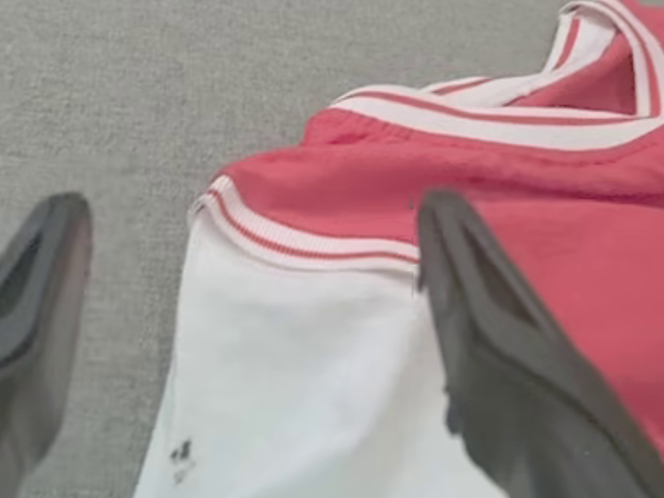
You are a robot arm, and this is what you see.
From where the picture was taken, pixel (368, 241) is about 0.208 metres away.
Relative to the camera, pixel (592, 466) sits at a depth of 0.074 metres.
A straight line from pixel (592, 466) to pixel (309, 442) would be 0.099 metres long.
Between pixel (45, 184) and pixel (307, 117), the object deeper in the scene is pixel (307, 117).
